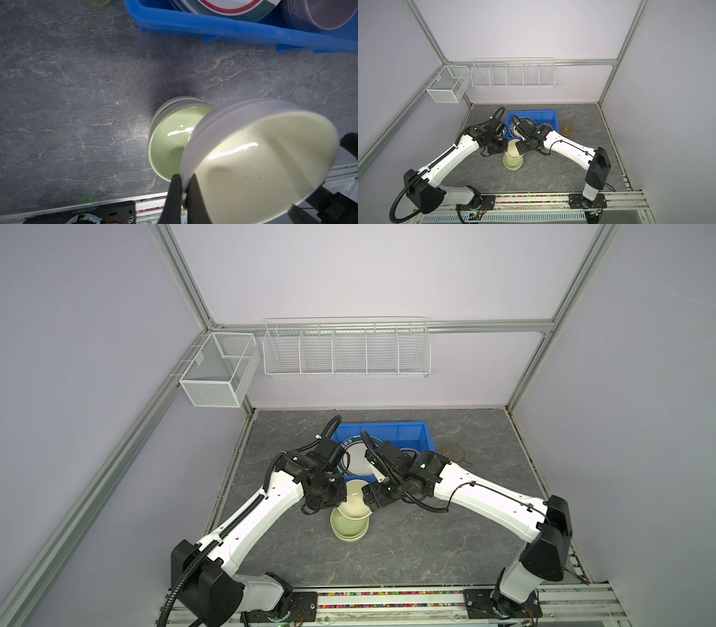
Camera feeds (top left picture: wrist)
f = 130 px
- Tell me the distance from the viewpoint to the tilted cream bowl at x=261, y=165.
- 13.5 centimetres
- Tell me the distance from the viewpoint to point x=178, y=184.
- 8.1 centimetres
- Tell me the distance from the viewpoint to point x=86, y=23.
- 18.0 centimetres
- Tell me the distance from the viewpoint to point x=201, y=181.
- 13.6 centimetres
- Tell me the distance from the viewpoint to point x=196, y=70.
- 23.3 centimetres
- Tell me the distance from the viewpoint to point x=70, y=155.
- 22.6 centimetres
